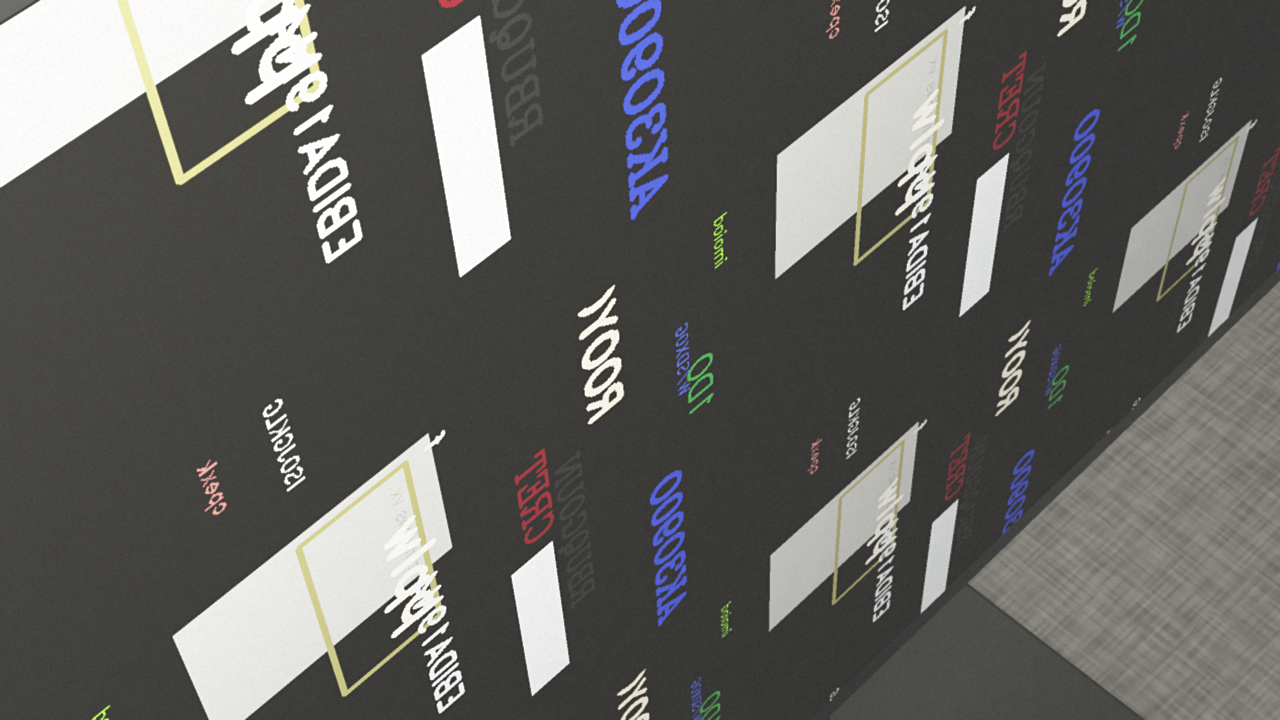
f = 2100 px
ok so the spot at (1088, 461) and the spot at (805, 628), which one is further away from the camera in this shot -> spot at (1088, 461)
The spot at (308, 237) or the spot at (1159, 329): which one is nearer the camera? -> spot at (308, 237)
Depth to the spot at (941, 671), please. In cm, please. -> 65.6
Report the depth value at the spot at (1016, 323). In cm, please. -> 50.3
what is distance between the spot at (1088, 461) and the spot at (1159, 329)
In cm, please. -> 4.8
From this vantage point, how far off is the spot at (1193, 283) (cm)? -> 59.0
